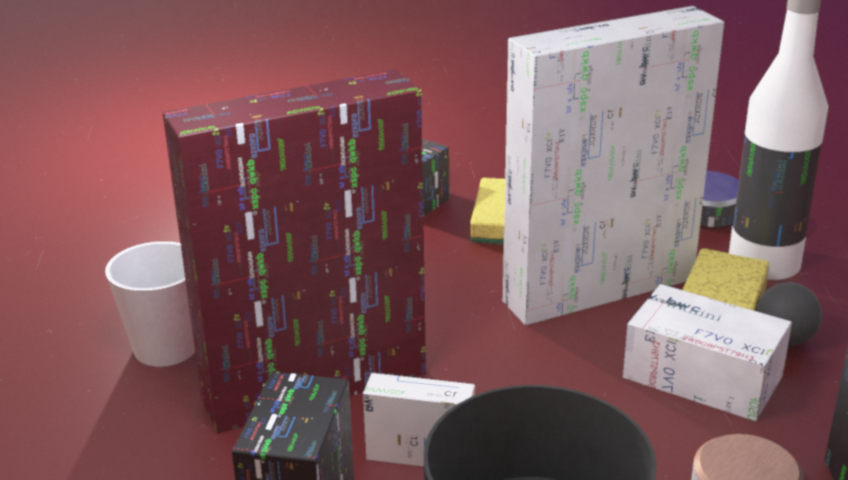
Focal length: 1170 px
The distance between the lens and the cup near (153,308) is 1.075 m.
A straight line from the box near (606,159) to the ball near (793,310) would be 0.225 m long.
The distance between the camera and the point at (15,356) comes out to 1.137 m.
The ball near (793,310) sits 1.097 m from the camera.
The distance of the point at (356,433) from the cup near (153,308) is about 0.222 m.
The real-world distance between the point at (321,333) and the point at (431,358) is approximately 0.141 m.
Relative to the camera, the box near (606,159) sits at a depth of 1.115 m.
